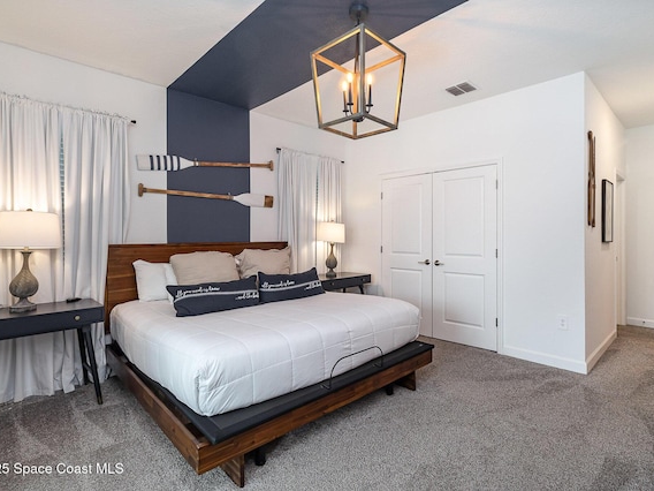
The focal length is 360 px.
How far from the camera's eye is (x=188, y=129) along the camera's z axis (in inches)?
143

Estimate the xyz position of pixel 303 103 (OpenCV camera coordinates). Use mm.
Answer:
(-251, -1538, 3917)

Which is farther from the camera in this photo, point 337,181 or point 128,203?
point 337,181

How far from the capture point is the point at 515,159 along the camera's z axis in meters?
3.52

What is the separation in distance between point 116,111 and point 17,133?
75 cm

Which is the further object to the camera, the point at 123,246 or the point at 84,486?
the point at 123,246

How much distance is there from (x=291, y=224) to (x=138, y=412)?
8.39 ft

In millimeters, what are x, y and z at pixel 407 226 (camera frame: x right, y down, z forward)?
(998, -237, 4470)

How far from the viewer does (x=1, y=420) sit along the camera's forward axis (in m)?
2.41

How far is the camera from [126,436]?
2179 millimetres

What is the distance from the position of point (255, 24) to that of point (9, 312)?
8.27 ft

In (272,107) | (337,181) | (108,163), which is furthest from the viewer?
(337,181)

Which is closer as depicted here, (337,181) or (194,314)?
(194,314)

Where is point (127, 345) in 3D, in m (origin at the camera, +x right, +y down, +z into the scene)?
(-1.36, 0.68, 2.49)

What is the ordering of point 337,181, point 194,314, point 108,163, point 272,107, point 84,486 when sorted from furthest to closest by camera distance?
point 337,181
point 272,107
point 108,163
point 194,314
point 84,486

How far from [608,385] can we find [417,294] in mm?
1997

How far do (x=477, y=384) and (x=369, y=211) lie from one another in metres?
2.64

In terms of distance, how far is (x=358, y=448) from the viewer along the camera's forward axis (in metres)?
2.03

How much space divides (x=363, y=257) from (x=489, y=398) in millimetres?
2634

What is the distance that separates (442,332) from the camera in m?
4.15

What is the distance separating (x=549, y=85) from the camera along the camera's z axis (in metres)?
3.26

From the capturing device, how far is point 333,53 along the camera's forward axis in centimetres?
270

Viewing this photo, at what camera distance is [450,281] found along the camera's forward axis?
4.06 meters
